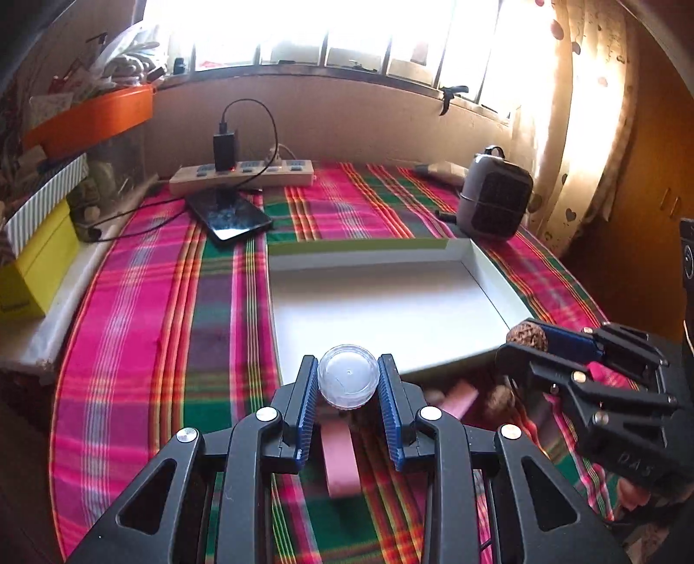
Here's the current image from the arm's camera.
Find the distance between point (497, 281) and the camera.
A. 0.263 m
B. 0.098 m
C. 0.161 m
A
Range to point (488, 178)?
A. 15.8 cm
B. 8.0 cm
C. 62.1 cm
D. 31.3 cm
D
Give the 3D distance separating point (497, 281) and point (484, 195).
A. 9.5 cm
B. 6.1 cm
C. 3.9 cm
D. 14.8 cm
D
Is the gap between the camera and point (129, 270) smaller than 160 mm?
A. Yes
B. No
B
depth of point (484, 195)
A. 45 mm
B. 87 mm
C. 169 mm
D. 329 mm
D
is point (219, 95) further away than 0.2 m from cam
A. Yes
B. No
A
